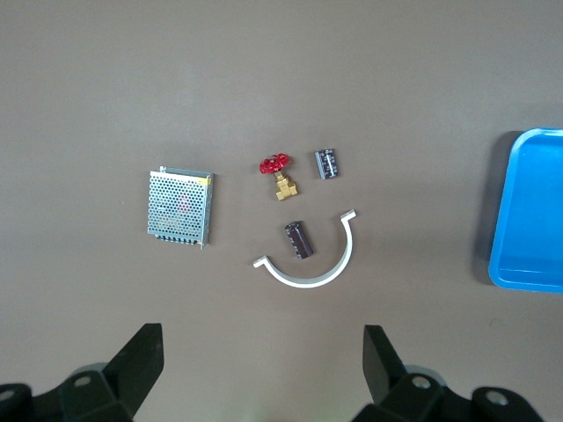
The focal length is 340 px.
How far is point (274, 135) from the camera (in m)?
0.579
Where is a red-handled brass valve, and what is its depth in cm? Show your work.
Position in the image: (286, 188)
Endpoints: (271, 157), (291, 196)
Size in the image = sqrt((291 - 271)^2 + (196 - 157)^2) = 44 px
Physical size: about 7.4 cm
Depth = focal length * physical size / size in the image = 340 * 7.4 / 44 = 57.2 cm
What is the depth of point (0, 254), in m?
0.661
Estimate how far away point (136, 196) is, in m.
0.619
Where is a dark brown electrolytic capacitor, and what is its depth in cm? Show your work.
Position in the image: (294, 229)
Endpoints: (291, 222), (305, 257)
Size in the image = sqrt((305 - 291)^2 + (257 - 222)^2) = 38 px
Physical size: about 6.6 cm
Depth = focal length * physical size / size in the image = 340 * 6.6 / 38 = 59.1 cm
